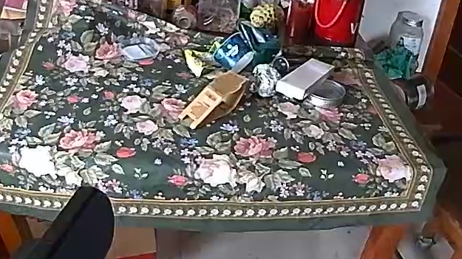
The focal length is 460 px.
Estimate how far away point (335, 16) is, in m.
0.962
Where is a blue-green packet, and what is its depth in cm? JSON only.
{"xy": [238, 49], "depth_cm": 80.4}
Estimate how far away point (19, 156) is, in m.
0.543
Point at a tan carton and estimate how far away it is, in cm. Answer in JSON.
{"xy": [212, 99], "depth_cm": 69.2}
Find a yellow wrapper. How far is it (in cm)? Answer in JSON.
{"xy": [197, 57], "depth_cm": 82.6}
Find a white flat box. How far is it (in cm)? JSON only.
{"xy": [304, 77], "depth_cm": 78.1}
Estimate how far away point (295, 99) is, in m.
0.787
